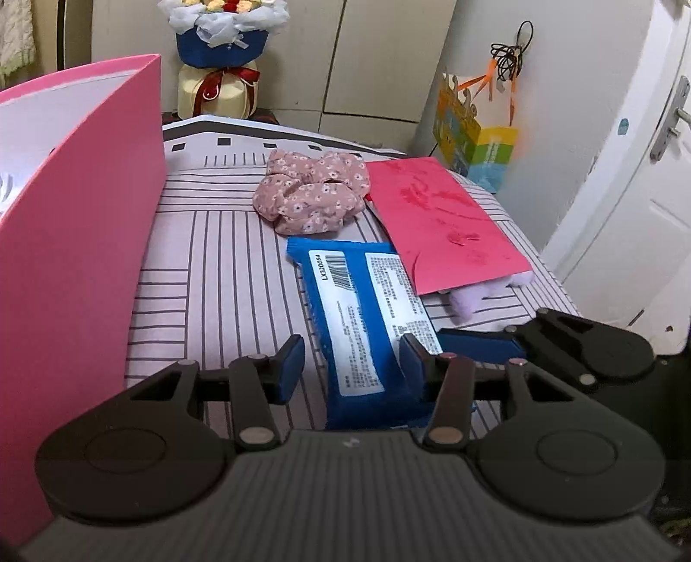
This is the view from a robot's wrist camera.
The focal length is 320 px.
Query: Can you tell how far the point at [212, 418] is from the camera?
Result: 13.2 cm or so.
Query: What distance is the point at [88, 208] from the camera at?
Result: It's 9.7 cm away.
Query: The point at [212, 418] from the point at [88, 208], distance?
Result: Best guess: 11.0 cm.
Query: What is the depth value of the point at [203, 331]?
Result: The camera is 16.4 cm from the point at [203, 331].
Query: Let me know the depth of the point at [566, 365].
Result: Approximately 12.0 cm.
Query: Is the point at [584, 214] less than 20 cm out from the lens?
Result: No
